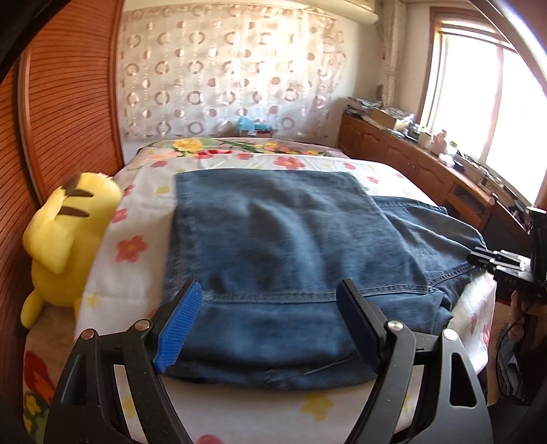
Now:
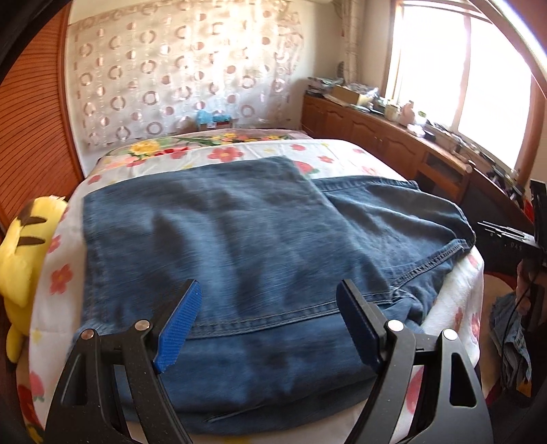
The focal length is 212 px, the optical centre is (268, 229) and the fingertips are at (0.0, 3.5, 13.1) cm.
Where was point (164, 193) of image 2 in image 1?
[256, 186]
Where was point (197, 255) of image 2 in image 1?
[292, 239]
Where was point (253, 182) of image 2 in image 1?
[328, 190]
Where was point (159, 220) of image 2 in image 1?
[255, 208]
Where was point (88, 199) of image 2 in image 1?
[180, 178]
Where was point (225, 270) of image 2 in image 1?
[314, 254]
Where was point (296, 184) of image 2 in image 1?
[360, 197]
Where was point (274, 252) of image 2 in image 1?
[350, 245]
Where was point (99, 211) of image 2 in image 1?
[193, 190]
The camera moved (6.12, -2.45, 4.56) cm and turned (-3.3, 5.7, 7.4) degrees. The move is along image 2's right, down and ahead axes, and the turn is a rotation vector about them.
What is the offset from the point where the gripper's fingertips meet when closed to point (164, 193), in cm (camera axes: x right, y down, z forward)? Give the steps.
In image 1: (256, 186)
Lens distortion: too large to triangulate
Depth ~ 19.6 cm
Right of the camera ~ -10.6 cm
Down from the camera ~ -3.7 cm
From the fingertips = (right, down, depth) - fingertips = (-10.6, -3.7, 19.6) - (0.0, 3.5, 13.1) = (-10.6, -7.2, 6.5) cm
Between the fingers? no
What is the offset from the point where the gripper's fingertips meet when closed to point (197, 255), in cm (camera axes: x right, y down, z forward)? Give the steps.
In image 1: (292, 239)
Lens distortion: small
Without the rotation = (292, 239) rotated by (3.3, -5.7, -7.4) degrees = (271, 225)
Disparity in x = 271 - 197 = 74 px
Pixels from centre = 271 - 268 = 3 px
Depth = (focal length * move right - pixels from centre * move ahead) / disparity = (212 * 6.12 - 3 * 4.56) / 74 = (1297.44 - 13.68) / 74 = 1283.76 / 74 = 17.3 cm
Right of the camera ~ -6.1 cm
Down from the camera ~ 2.2 cm
From the fingertips = (right, down, depth) - fingertips = (-6.1, 2.2, 17.3) - (0.0, 3.5, 13.1) = (-6.1, -1.3, 4.2) cm
Between the fingers? no
